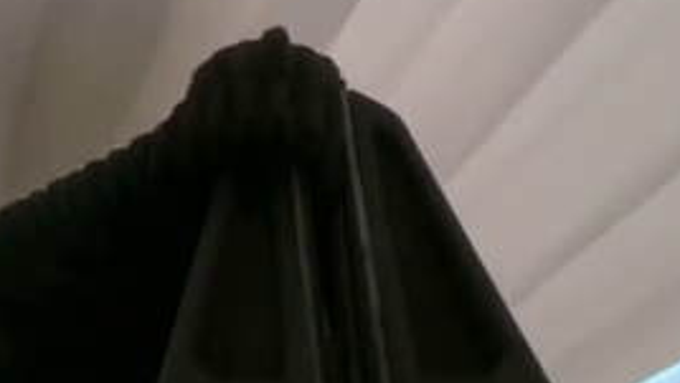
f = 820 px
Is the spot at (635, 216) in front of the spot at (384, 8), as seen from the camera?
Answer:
nope
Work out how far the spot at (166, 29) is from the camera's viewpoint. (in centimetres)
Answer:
78.1
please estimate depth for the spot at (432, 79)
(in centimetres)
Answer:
79.4
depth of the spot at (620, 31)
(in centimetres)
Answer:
73.1
